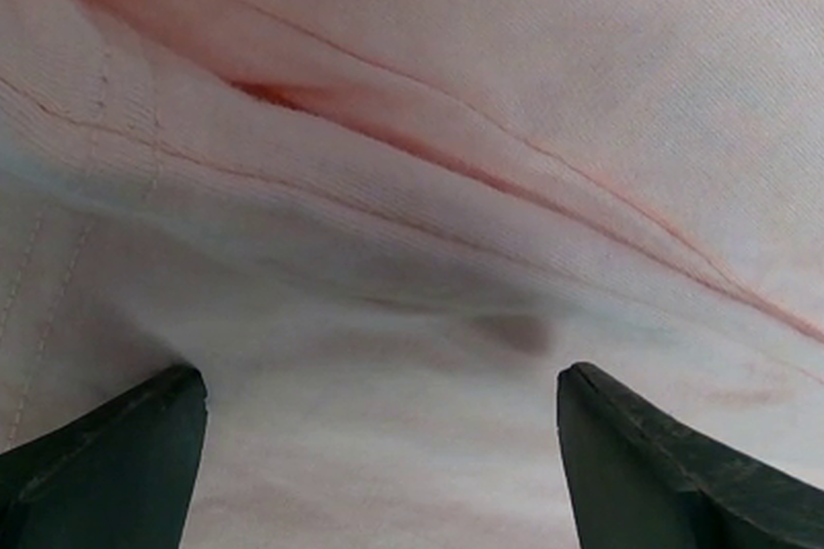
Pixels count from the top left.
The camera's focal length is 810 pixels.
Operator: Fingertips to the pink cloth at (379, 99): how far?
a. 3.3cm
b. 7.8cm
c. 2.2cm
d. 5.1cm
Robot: d.
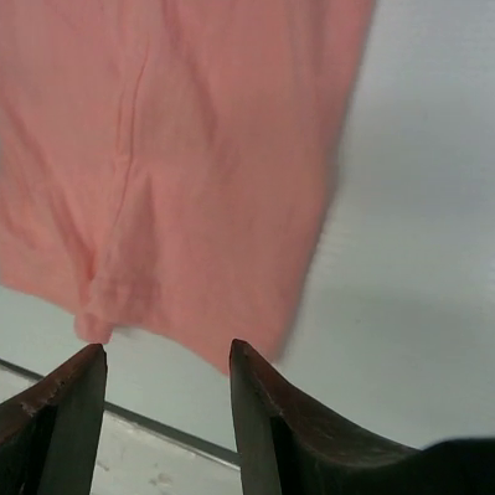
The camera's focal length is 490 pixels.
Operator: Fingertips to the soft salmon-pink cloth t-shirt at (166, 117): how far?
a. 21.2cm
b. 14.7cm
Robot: b.
